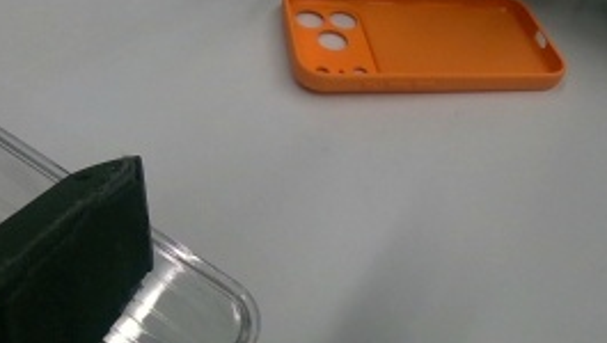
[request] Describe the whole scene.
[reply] An orange phone case with camera cutouts lies near the top of a plain, light grey surface. At the lower left, a dark gripper finger is in front of a clear plastic object with a rounded corner. The rest of the surface in view is mostly empty.
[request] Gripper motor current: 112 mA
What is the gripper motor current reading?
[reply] 112 mA
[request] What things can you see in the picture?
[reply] Orange phone case, clear plastic object, dark gripper finger
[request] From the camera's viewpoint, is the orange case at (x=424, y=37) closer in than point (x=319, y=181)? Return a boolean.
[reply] false
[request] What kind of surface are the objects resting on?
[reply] They are on a plain, light grey surface.
